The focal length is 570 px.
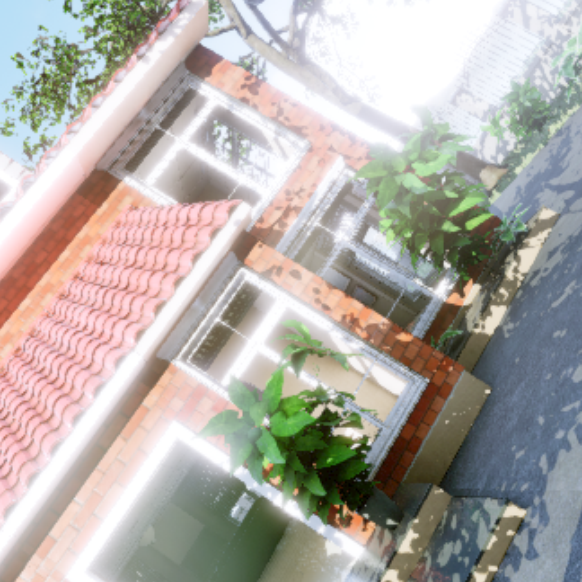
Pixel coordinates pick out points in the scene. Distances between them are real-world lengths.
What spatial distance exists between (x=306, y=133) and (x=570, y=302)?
5.21 meters

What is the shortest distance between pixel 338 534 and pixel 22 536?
9.95 ft

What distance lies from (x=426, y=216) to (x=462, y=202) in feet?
1.61

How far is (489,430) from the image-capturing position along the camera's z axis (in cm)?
541

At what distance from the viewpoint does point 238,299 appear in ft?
20.7

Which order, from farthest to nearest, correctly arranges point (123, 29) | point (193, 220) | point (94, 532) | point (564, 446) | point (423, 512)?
point (123, 29) → point (193, 220) → point (94, 532) → point (423, 512) → point (564, 446)

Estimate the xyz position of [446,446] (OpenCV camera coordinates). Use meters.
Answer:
(1.57, 1.60, 5.86)

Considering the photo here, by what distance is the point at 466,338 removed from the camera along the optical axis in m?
7.52

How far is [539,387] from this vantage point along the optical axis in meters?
4.95

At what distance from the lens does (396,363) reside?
19.9 feet

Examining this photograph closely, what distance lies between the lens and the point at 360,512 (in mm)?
4891

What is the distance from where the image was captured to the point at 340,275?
13.9m

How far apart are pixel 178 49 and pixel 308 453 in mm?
7125

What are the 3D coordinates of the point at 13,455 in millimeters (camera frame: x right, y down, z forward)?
(-2799, 1658, 5521)

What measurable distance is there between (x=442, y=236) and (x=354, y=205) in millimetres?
3718

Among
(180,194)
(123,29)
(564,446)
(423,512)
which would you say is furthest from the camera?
(123,29)

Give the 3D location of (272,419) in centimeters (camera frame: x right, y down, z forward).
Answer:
(-16, 100, 438)

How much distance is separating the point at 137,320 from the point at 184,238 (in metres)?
1.13

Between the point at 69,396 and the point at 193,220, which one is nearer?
the point at 69,396

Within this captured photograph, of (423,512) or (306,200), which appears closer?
(423,512)

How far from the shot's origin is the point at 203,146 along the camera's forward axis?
12.4m

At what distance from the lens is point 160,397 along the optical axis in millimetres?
5750

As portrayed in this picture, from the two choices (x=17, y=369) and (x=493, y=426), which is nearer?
(x=493, y=426)
